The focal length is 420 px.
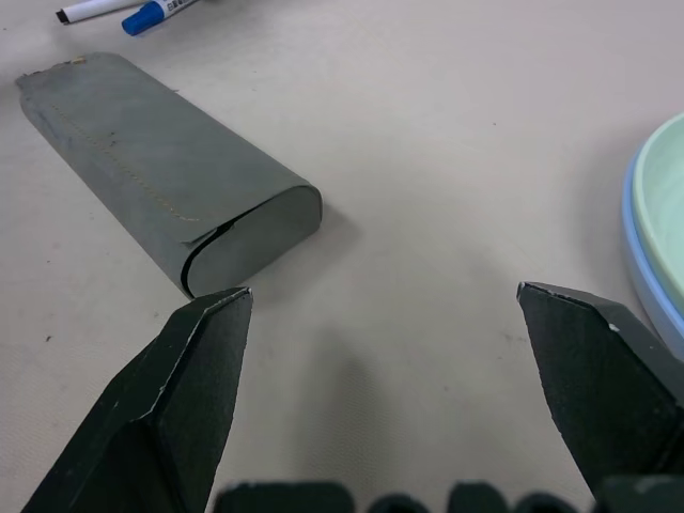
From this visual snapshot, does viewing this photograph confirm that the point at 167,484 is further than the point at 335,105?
No

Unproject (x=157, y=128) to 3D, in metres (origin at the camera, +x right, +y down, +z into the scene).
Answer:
(-0.070, -0.050, 0.165)

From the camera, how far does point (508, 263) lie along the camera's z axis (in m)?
0.15

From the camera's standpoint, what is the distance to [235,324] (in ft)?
0.30

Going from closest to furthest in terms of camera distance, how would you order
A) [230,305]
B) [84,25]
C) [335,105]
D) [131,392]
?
[131,392]
[230,305]
[335,105]
[84,25]

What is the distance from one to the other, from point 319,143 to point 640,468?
16.5 centimetres

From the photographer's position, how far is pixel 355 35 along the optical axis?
261 mm

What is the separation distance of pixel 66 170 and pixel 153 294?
0.310 feet

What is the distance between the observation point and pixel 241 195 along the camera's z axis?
13.3 centimetres

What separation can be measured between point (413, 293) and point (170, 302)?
8.4 centimetres

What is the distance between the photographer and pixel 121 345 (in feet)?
0.45

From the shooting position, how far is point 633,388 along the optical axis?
2.51 inches

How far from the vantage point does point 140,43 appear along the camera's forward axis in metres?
0.27

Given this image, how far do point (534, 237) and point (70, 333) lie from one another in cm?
16.6

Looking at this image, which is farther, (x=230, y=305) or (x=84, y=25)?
(x=84, y=25)

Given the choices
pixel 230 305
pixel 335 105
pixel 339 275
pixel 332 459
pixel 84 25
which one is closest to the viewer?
pixel 230 305

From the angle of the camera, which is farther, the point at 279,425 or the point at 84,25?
the point at 84,25

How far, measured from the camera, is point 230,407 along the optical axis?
8.6cm

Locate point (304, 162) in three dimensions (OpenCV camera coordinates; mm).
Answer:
(-14, -41, 186)

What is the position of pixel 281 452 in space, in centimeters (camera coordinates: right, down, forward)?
(-1.4, 5.1, 11.0)

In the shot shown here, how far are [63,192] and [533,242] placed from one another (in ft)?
0.65

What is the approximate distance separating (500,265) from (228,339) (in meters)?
0.10

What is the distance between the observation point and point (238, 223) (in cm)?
12.8
